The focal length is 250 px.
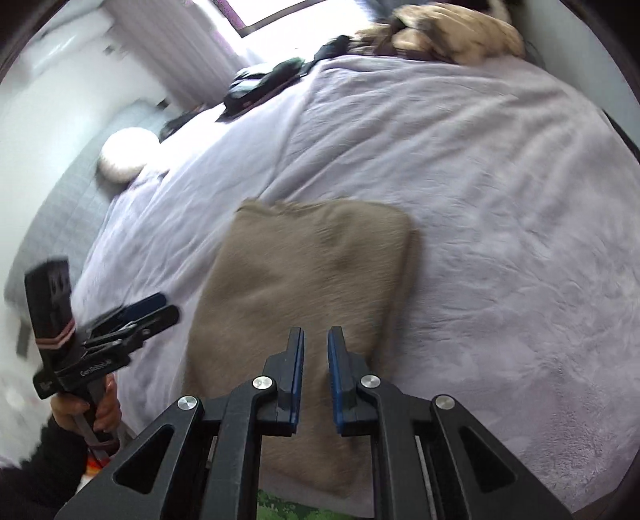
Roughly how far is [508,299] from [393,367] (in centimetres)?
11.4

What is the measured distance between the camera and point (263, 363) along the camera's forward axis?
188 mm

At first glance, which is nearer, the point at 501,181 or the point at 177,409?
the point at 177,409

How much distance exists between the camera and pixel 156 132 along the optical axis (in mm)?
1182

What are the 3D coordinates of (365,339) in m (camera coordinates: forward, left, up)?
(0.170, -0.037, -0.048)

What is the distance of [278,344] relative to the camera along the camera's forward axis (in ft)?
0.636

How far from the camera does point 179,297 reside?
1.152ft

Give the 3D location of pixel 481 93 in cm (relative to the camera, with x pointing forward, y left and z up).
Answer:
(26.5, -29.2, 31.5)

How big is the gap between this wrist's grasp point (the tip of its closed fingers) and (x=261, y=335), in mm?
88

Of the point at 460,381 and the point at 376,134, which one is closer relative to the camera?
the point at 460,381

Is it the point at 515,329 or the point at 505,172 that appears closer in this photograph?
the point at 515,329

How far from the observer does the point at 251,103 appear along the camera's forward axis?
2.271ft

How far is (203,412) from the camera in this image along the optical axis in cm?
6.6

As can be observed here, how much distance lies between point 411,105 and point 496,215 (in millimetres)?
263

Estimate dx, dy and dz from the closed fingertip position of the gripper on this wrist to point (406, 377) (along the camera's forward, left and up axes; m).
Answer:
(0.038, -0.069, -0.044)

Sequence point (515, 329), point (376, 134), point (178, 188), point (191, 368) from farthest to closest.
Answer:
point (178, 188) > point (376, 134) > point (191, 368) > point (515, 329)

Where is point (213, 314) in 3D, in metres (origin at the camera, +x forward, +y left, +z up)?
(0.226, 0.099, -0.041)

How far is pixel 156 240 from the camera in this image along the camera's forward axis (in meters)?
0.482

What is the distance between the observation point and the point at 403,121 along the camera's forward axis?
32.5 cm

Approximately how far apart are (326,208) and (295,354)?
0.632ft

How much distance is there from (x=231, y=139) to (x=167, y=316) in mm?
566

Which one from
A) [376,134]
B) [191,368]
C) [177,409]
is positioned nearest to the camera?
[177,409]

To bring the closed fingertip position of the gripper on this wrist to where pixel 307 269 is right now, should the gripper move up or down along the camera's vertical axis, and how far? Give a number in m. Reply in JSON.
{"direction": "up", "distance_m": 0.040}

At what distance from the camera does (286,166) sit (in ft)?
1.371

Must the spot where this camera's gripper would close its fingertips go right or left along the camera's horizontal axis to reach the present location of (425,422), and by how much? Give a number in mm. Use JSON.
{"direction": "right", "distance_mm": 34}

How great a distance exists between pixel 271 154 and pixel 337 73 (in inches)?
15.82

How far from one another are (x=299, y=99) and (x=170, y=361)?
2.247ft
